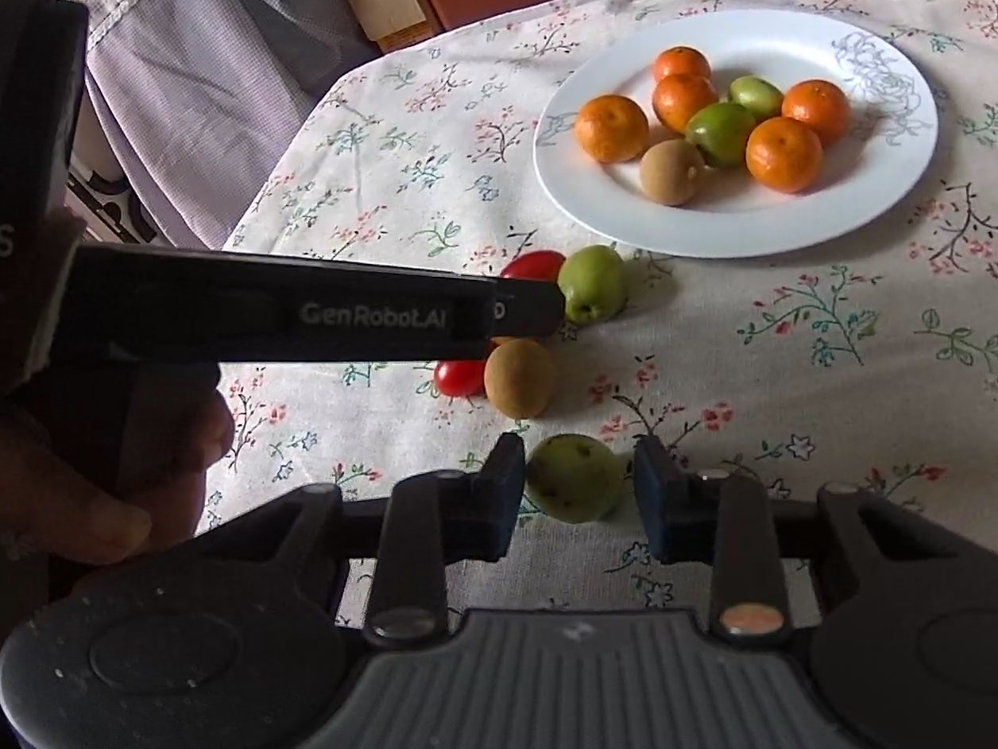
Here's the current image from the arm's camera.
<question>the oval green fruit near (719, 131) how wide
[inches] Return JSON.</question>
<answer>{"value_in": 1.0}</answer>
<question>Which one is farther, camera-wise: the floral cloth near (997, 357) or the white plate near (883, 156)? Return JSON.</question>
<answer>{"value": "white plate"}</answer>
